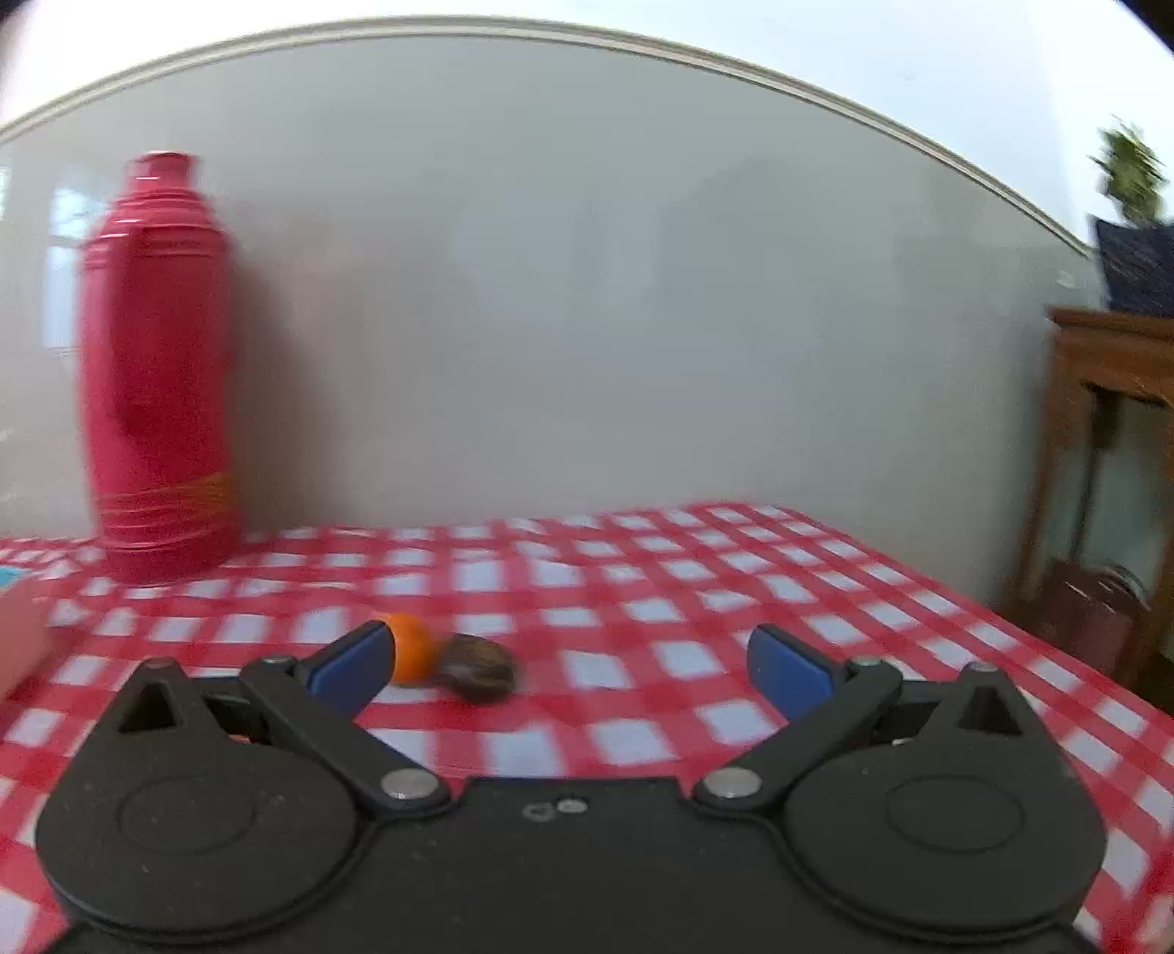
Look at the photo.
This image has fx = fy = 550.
width of the dark wrinkled fruit? No need to be exact. Answer in a sentence.
=> The real width of the dark wrinkled fruit is roughly 4 cm.
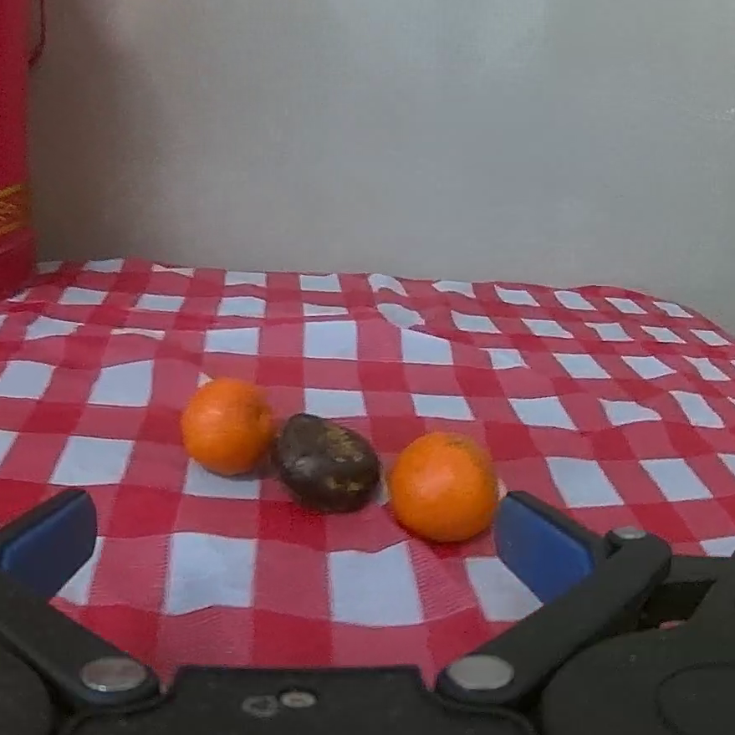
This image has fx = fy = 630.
width of the large round orange located at (442,481)? No need to be exact. Answer in a sentence.
=> The real width of the large round orange located at (442,481) is roughly 4 cm.
